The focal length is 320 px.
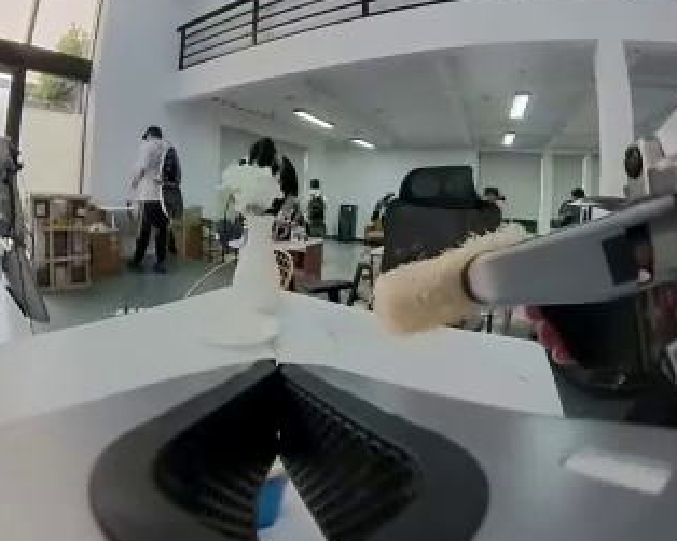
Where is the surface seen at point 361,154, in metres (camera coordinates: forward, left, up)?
(5.562, -0.446, 2.039)

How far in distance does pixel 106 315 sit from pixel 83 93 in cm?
313.2

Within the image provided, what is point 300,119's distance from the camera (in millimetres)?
5283

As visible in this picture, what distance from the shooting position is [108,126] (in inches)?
125.51

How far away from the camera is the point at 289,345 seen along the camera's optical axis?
1.760 feet

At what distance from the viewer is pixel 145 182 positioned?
323.2cm

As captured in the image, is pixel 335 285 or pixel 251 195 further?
pixel 335 285

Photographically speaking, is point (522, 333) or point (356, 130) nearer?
point (522, 333)

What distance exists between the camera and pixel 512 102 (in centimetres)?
358.9

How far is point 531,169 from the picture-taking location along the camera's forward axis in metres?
5.849

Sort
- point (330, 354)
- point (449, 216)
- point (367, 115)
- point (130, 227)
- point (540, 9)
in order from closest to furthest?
point (330, 354), point (449, 216), point (540, 9), point (130, 227), point (367, 115)

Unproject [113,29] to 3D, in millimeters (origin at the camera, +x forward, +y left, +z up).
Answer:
(2807, 2843, 3079)

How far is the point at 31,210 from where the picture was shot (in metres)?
1.925

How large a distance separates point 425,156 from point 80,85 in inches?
219.49

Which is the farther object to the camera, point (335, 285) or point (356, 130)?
point (356, 130)

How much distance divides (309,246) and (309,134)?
3.045m

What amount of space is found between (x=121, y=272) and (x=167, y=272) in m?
0.517

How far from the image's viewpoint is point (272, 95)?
440.1cm

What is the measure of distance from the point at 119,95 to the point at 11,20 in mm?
1689

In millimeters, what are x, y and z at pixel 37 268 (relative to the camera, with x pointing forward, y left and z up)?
(2079, 2525, -100)

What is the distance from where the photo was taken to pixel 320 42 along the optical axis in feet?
9.377

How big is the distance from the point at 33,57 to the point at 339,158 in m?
4.955

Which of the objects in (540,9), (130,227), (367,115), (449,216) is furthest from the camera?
(367,115)
